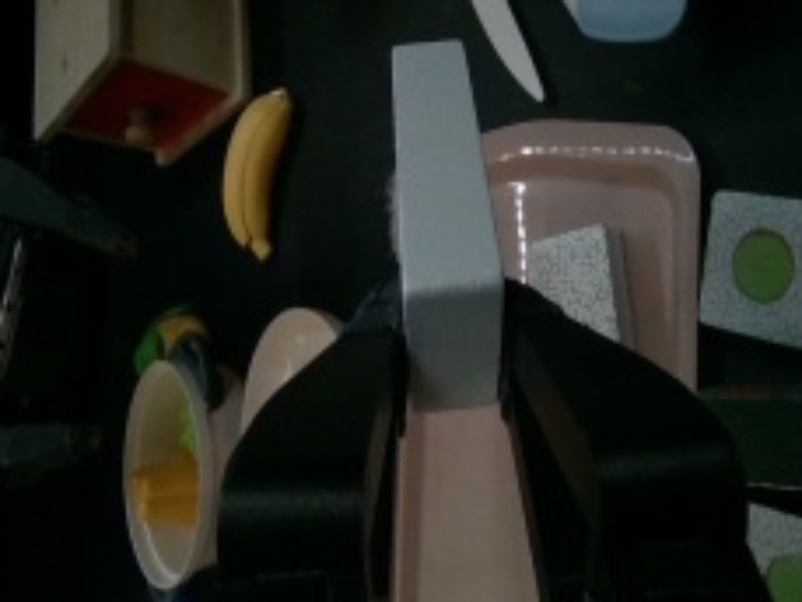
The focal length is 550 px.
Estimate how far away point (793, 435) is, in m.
0.169
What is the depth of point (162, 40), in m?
0.394
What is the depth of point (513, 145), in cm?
26.8
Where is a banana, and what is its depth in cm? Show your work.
Pixel: (260, 169)
Edge pixels: (227, 168), (272, 174)
Size in pixels = √((272 − 227)² + (174 − 168)²) = 45 px
Real size ≈ 3.2 cm
Distance = focal length × real size ÷ size in pixels = 550 × 3.2 ÷ 45 = 39.1 cm
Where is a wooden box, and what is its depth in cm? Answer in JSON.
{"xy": [127, 1], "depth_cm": 37.9}
